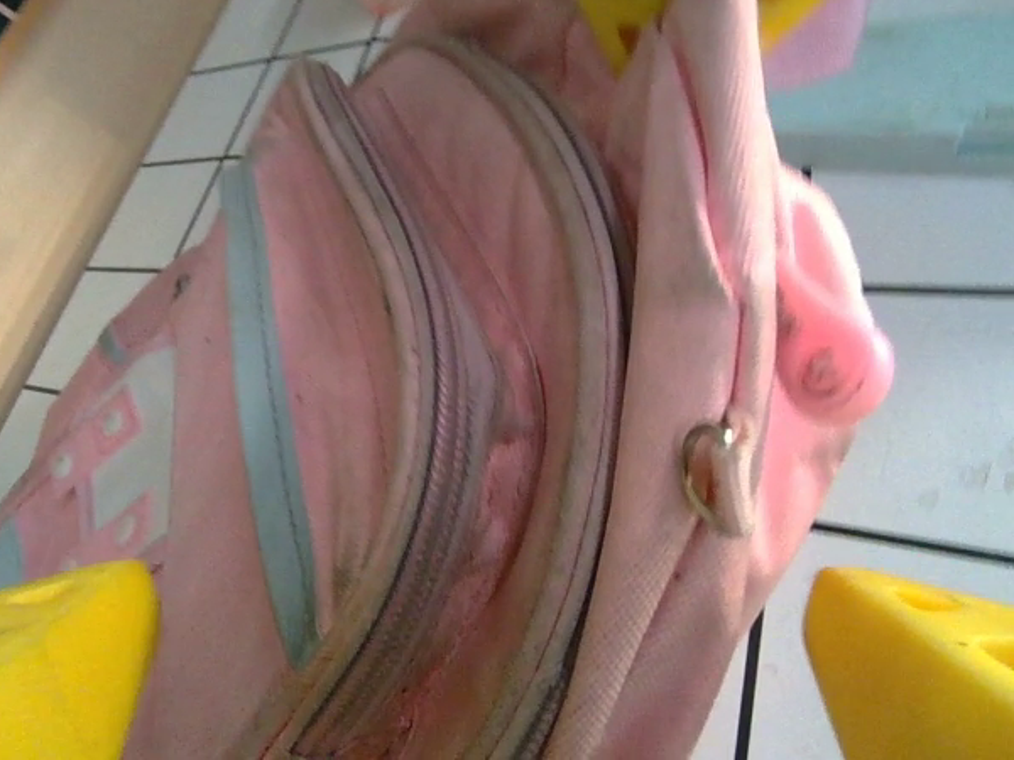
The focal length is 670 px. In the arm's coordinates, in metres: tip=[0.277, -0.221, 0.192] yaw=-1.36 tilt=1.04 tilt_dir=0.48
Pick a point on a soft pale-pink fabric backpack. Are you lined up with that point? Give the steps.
Soft pale-pink fabric backpack: at (514, 536)
Spot straight below the gripper: (684, 683)
Offset right in the picture ≈ 0.000 m
Offset up in the picture ≈ 0.012 m
Picture right, in the arm's axes = (cos(yaw), sin(yaw)) = (cos(-1.36), sin(-1.36)) = (0.209, -0.978)
Picture up, in the arm's axes = (-sin(yaw), cos(yaw)) = (0.978, 0.209)
Move = offset right × picture right + offset up × picture up = 0.000 × (0.209, -0.978) + 0.012 × (0.978, 0.209) = (0.012, 0.003) m
New position = tip + move = (0.277, -0.221) + (0.012, 0.003) = (0.289, -0.218) m
Distance to move = √(0.012² + 0.003²) = 0.012 m
Lined up (within 0.02 m)? 0.012 < 0.02, so yes
